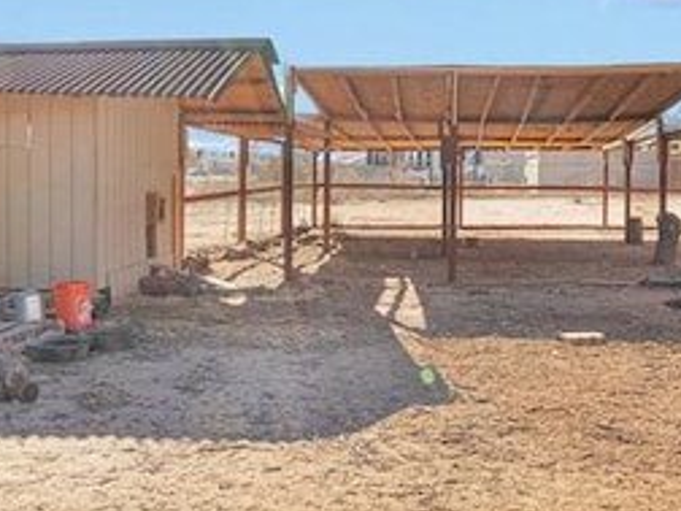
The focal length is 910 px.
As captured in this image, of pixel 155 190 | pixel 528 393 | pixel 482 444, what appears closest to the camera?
pixel 482 444

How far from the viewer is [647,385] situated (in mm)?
7373

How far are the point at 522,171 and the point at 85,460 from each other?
38341mm

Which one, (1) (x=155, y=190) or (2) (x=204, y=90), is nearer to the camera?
(2) (x=204, y=90)

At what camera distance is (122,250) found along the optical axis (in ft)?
37.6

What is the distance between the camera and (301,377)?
7445 mm

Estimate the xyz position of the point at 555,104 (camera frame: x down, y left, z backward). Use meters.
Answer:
(-2.42, -3.37, -14.32)

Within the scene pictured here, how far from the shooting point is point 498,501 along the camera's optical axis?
4.83 meters

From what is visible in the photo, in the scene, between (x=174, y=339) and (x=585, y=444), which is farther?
(x=174, y=339)

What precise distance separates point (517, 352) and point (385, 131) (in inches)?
423

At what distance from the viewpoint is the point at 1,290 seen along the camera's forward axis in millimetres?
10553

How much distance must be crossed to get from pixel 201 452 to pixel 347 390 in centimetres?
169

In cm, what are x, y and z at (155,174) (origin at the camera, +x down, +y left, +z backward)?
(-116, 261, -1262)

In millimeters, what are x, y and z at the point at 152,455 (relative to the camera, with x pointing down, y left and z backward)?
(1171, 1128, -5547)

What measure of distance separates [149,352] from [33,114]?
3695 mm

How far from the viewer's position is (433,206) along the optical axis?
29525 mm

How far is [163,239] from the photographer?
12893 millimetres

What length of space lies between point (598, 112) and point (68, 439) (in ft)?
38.0

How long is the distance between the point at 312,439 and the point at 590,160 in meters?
33.0

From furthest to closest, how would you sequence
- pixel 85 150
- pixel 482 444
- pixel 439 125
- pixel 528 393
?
1. pixel 439 125
2. pixel 85 150
3. pixel 528 393
4. pixel 482 444

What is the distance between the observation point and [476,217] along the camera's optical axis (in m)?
27.2

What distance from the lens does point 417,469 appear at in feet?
17.4

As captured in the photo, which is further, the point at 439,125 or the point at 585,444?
the point at 439,125
